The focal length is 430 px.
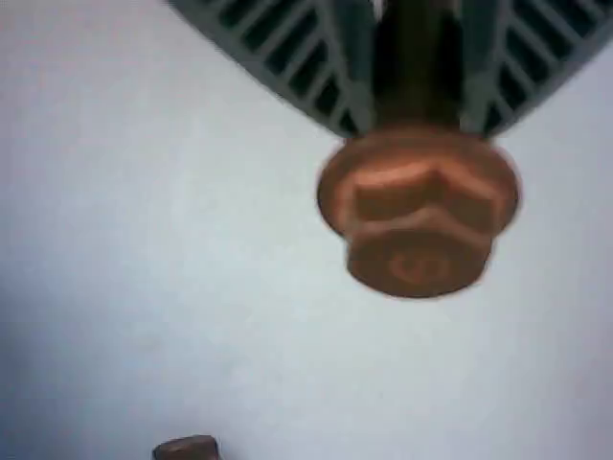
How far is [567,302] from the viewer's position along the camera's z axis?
9.44 inches

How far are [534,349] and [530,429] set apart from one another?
0.048m

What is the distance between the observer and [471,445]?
0.254 metres

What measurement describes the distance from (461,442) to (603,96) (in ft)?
0.680

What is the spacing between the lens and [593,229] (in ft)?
0.768

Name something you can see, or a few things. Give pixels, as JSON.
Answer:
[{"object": "copper hex-head bolt", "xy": [419, 216]}]

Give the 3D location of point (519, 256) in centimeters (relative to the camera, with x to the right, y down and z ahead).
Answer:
(11.8, 1.5, 24.1)

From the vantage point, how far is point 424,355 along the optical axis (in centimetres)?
25.4

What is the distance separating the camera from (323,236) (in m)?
0.257

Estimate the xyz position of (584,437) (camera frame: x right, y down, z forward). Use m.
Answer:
(0.158, 0.118, 0.245)

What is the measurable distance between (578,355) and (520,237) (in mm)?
73

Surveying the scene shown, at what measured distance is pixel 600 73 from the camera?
0.227 meters

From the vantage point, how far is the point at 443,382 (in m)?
0.254

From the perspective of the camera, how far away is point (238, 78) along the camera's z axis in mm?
256

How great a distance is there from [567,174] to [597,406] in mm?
131
